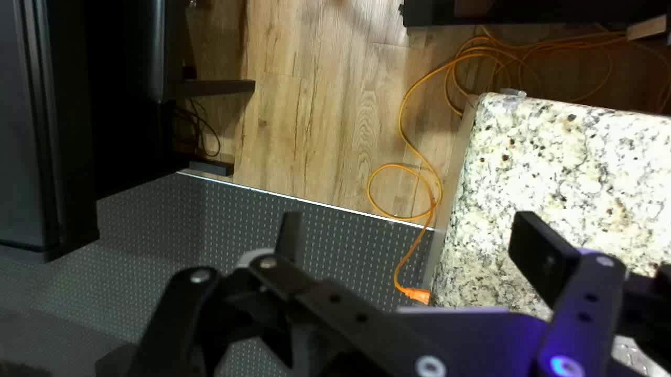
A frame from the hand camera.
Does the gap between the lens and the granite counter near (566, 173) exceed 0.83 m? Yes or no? No
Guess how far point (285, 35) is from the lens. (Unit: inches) 51.0
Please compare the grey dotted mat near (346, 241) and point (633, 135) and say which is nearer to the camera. point (633, 135)
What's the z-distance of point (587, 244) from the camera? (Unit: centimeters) 39.5
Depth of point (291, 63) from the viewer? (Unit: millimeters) 1316
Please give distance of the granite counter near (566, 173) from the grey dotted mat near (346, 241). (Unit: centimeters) 109.3
